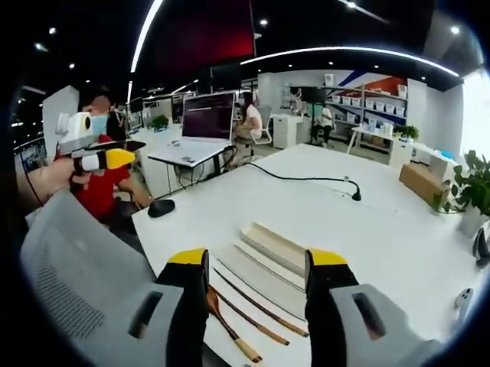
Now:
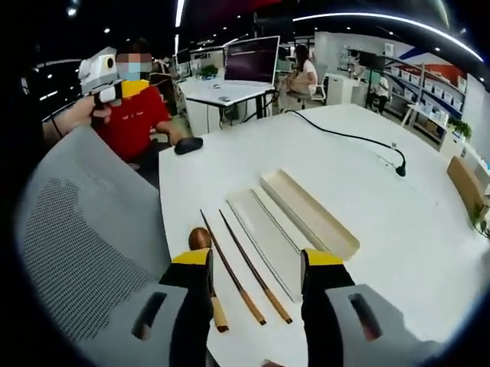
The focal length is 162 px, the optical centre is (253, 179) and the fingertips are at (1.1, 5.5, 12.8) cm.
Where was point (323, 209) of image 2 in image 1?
[301, 248]
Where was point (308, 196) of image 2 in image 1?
[284, 239]
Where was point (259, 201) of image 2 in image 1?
[245, 253]
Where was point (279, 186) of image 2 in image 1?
[257, 236]
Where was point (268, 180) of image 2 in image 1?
[247, 234]
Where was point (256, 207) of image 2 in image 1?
[244, 259]
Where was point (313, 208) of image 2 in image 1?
[291, 248]
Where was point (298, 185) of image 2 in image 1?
[273, 232]
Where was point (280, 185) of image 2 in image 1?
[258, 236]
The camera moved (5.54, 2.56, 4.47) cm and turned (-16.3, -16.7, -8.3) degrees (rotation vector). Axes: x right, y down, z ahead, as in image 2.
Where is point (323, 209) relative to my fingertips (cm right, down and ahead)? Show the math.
Match in image 1: (301, 248)
Lens distortion: too large to triangulate
Depth: about 26.0 cm
Right of the camera: about 12.2 cm
Down from the camera: about 5.4 cm
Offset = (right, down, depth) - fingertips = (12.2, 5.4, 26.0) - (1.1, 5.5, 12.8) = (11.1, -0.1, 13.2) cm
Would the fingertips close on that exact spot? no
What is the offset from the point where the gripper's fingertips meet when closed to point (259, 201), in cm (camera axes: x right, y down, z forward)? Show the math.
Match in image 1: (245, 253)
Lens distortion: too large to triangulate
Depth: about 31.8 cm
Right of the camera = (x - centre x) * depth / focal length = (259 - 253) * 31.8 / 162 = 1.2 cm
Down from the camera = (y - centre y) * depth / focal length = (201 - 179) * 31.8 / 162 = 4.3 cm
Offset = (right, down, depth) - fingertips = (1.2, 4.3, 31.8) - (1.1, 5.5, 12.8) = (0.1, -1.2, 19.0) cm
Would the fingertips close on that exact spot? no
